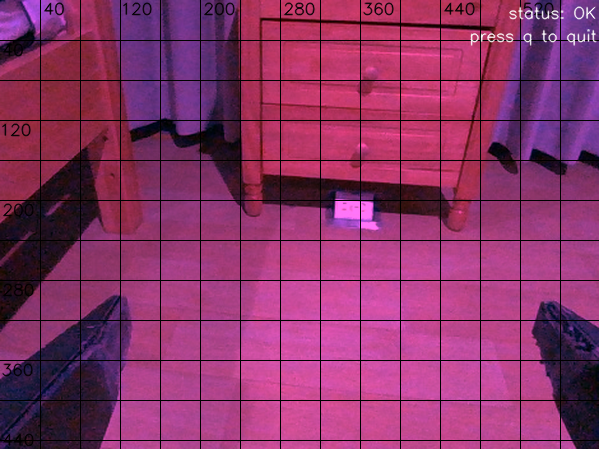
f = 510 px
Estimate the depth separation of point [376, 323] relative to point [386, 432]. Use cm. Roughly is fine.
16cm

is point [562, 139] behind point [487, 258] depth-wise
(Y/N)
Y

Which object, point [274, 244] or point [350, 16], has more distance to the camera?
point [274, 244]

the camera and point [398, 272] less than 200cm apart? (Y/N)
Y

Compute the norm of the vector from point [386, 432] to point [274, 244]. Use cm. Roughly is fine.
43cm

